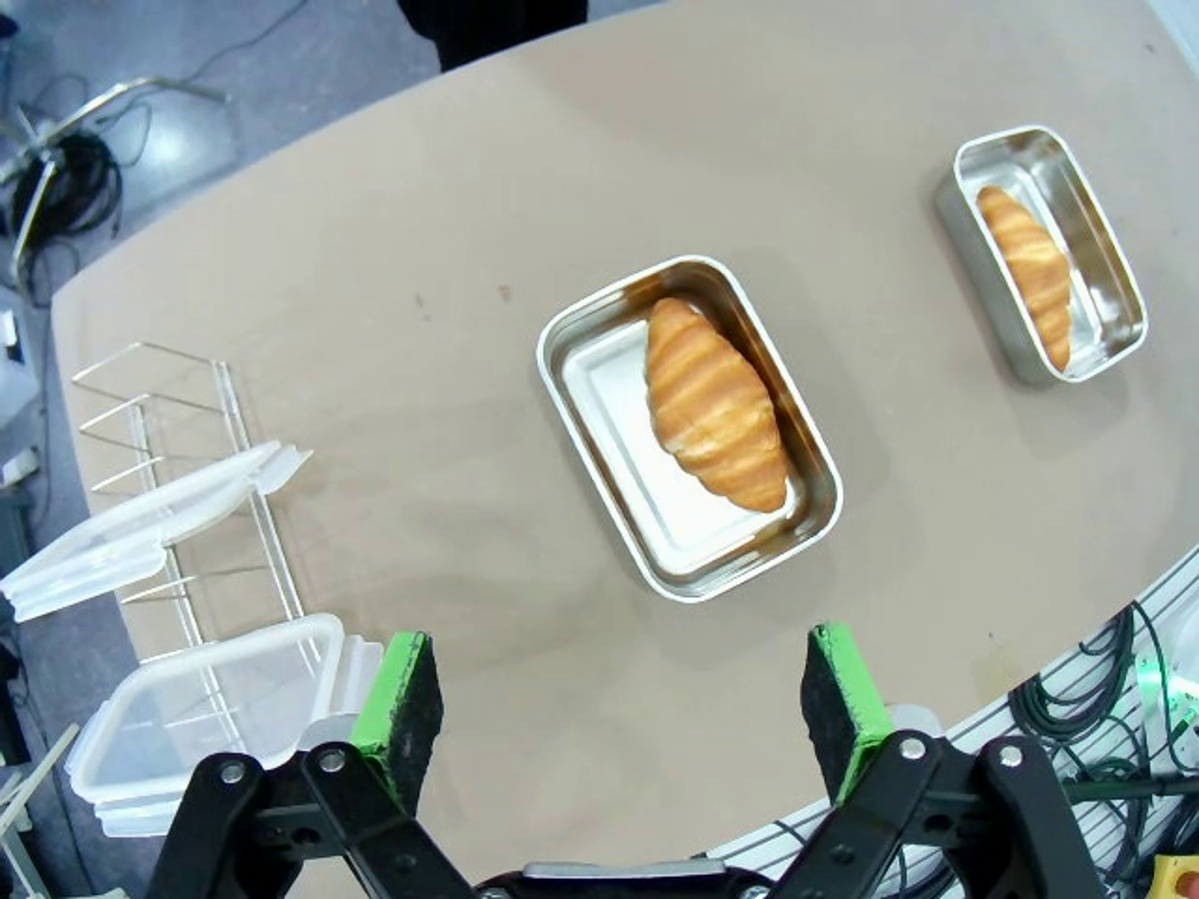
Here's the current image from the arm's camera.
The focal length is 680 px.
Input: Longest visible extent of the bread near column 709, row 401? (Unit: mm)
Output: 125
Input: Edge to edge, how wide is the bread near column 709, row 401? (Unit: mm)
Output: 69
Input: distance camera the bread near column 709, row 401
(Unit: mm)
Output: 389
